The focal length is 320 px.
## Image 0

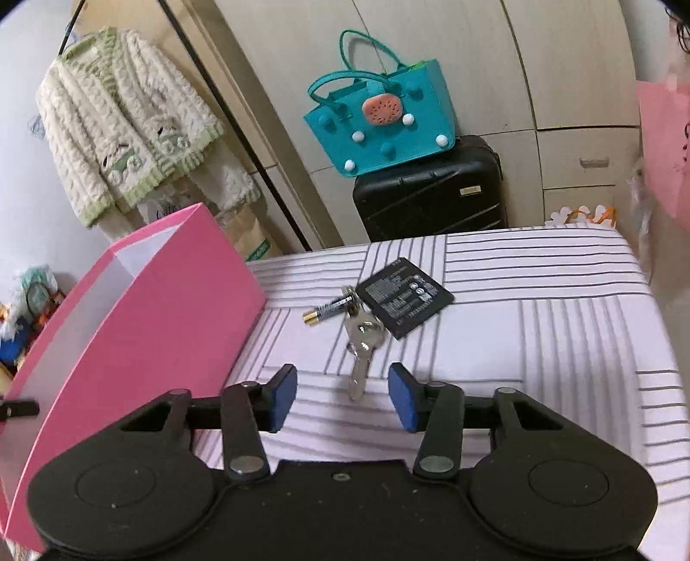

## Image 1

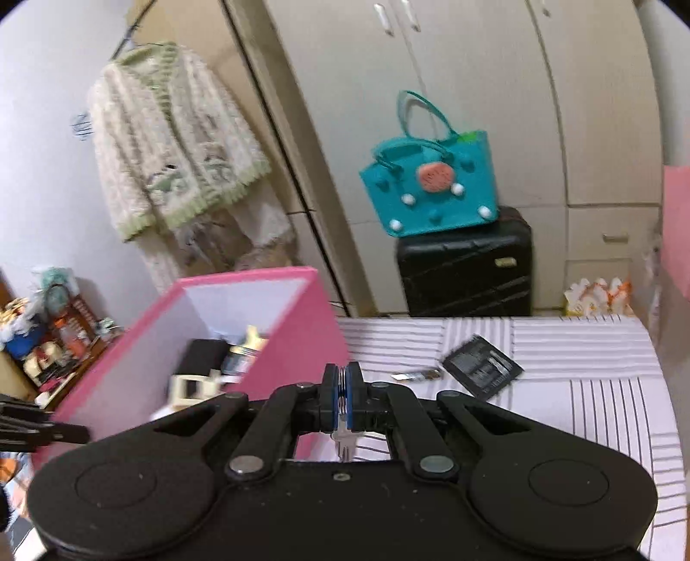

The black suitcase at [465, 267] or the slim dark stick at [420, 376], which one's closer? The slim dark stick is in front.
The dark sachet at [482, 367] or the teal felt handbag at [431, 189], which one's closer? Pretty sure it's the dark sachet.
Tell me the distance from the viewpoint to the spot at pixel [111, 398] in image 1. Looks like 27.2 centimeters.
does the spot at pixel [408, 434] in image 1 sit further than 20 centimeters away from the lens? no
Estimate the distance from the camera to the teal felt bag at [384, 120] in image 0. The depth is 60.6 centimeters.
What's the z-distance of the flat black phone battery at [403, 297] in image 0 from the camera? Looks like 22.3 centimeters.
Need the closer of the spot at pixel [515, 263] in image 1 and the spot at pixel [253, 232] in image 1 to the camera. Going with the spot at pixel [515, 263] in image 1.
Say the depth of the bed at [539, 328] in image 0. Approximately 16.9 centimeters.
